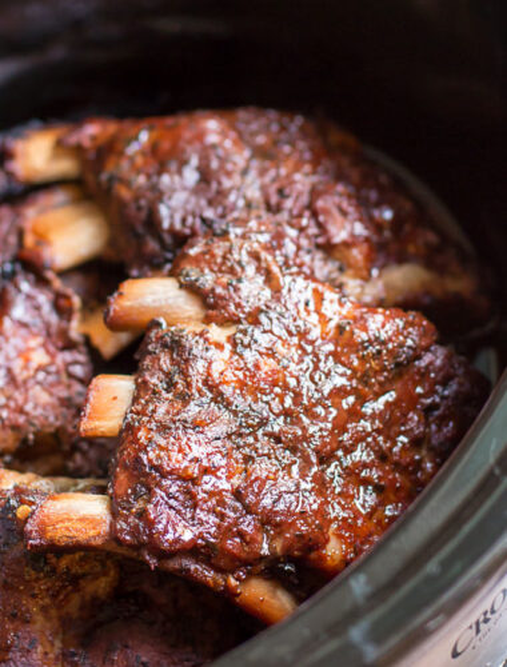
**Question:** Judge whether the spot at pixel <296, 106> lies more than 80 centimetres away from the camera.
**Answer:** No

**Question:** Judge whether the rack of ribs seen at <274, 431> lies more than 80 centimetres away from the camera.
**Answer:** No

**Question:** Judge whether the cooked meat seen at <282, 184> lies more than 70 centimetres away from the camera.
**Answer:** No

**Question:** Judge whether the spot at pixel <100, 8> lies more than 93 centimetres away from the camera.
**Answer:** No

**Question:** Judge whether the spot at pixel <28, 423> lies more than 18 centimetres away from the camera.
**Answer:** Yes

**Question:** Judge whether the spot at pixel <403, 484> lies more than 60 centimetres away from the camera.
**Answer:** No

